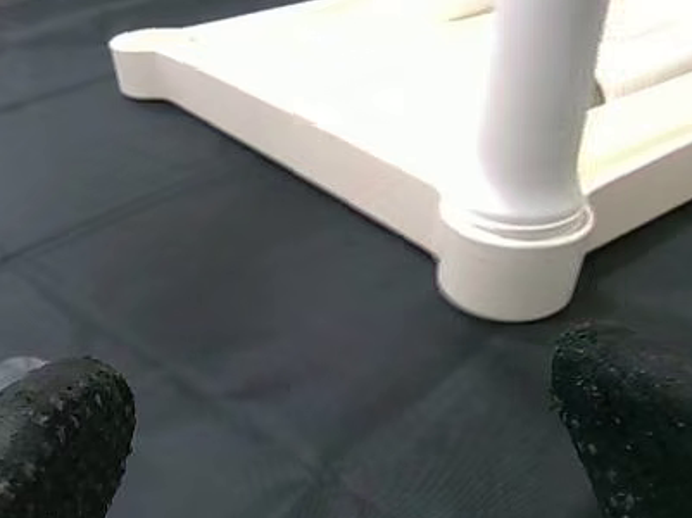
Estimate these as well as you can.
The nearer to the camera, of the point at (4, 482) and the point at (358, 175), is the point at (4, 482).
The distance of the point at (254, 515) from the point at (313, 204) is about 192 millimetres.
Looking at the point at (427, 427) and the point at (313, 204), the one further back is the point at (313, 204).
The image puts the point at (254, 515) at a depth of 188 millimetres.
Looking at the point at (383, 437) and the point at (639, 353), what sits nearer the lens is the point at (639, 353).
In the real scene, the point at (427, 427) and the point at (383, 437) are separated by 14 millimetres, point to point.
The distance from the point at (358, 175) to the point at (4, 482) is 286 millimetres.
